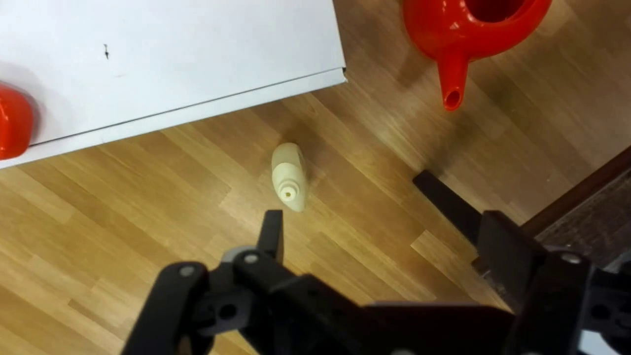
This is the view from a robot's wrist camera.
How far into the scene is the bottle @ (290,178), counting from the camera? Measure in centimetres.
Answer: 30.5cm
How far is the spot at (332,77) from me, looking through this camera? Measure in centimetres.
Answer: 25.5cm
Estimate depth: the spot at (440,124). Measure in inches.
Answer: 14.8in
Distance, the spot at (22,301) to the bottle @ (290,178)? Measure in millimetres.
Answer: 390mm
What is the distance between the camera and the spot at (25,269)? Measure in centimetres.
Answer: 42.6cm
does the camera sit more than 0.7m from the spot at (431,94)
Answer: no
